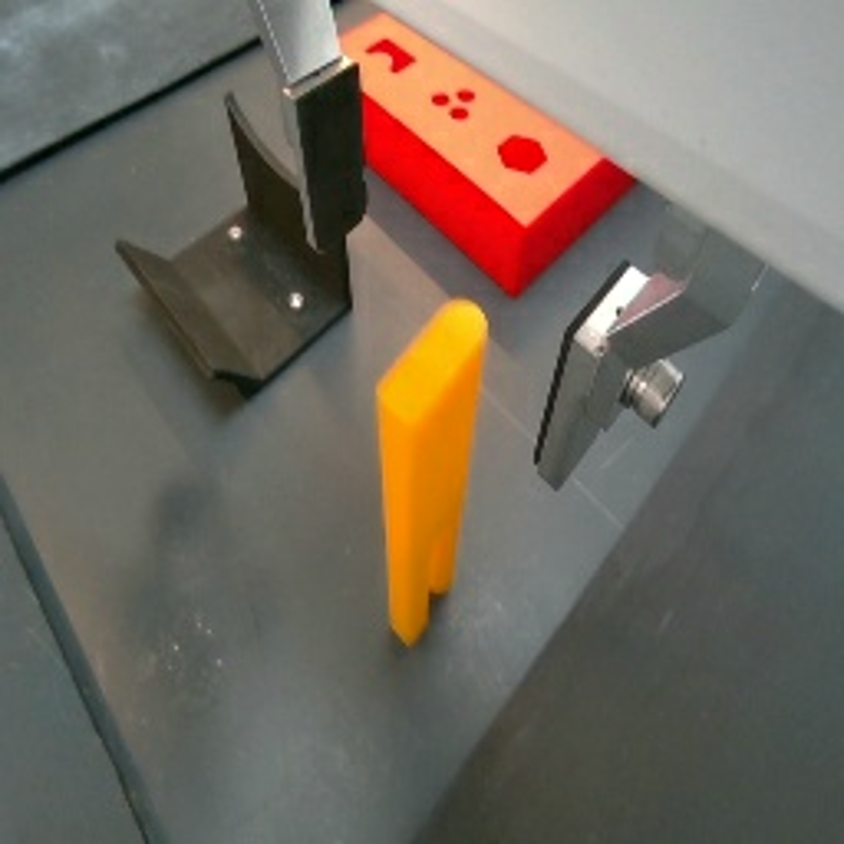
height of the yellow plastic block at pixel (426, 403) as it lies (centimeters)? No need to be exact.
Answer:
The yellow plastic block at pixel (426, 403) rises 15 cm from the table.
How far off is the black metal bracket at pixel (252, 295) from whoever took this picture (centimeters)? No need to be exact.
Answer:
The camera is separated from the black metal bracket at pixel (252, 295) by 36 cm.
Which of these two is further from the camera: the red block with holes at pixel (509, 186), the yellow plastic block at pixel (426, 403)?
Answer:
Looking at the red block with holes at pixel (509, 186) and the yellow plastic block at pixel (426, 403), the one further back is the red block with holes.
